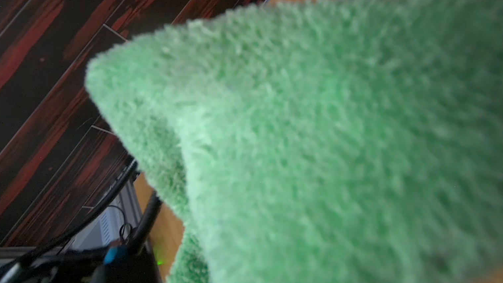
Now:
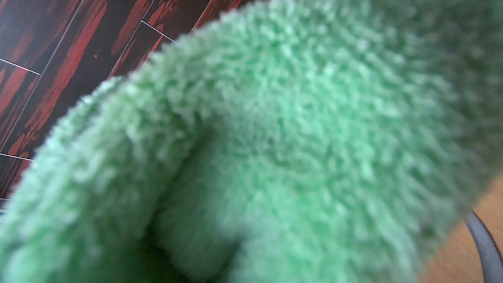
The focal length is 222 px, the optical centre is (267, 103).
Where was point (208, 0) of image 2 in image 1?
[179, 10]
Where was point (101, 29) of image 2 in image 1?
[53, 30]
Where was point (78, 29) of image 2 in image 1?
[23, 27]
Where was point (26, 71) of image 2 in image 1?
out of view
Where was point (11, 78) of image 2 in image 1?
out of view
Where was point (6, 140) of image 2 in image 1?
out of view
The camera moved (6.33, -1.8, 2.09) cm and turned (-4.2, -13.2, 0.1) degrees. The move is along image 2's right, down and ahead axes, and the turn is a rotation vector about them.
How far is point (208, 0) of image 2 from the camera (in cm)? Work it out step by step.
Same point in image 1: (179, 10)
Lens distortion: small, but non-square pixels can throw off triangulation
Depth ≈ 62.6 cm
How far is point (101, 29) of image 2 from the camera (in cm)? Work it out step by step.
Same point in image 1: (53, 30)
Lens distortion: small, but non-square pixels can throw off triangulation
Depth ≈ 54.5 cm
